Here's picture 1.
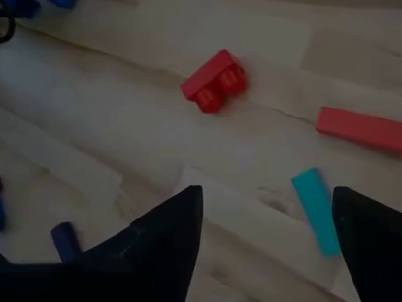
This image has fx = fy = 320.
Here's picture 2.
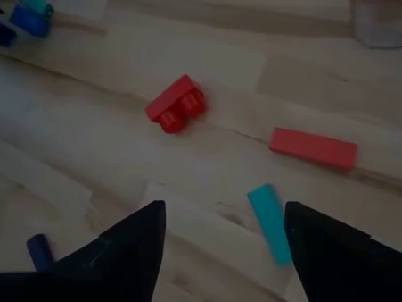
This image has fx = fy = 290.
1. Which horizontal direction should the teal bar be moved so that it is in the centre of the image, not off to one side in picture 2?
Left
